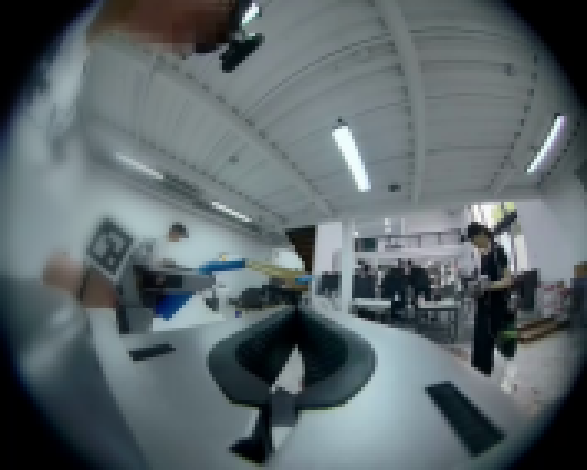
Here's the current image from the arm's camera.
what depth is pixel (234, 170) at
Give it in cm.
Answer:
260 cm
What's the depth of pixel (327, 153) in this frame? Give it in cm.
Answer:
202 cm
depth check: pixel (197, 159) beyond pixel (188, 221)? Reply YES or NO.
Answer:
NO
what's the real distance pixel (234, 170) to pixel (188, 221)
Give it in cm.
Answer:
289 cm
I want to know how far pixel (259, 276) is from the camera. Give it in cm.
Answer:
601 cm
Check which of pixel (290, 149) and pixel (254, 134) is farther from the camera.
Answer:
pixel (290, 149)
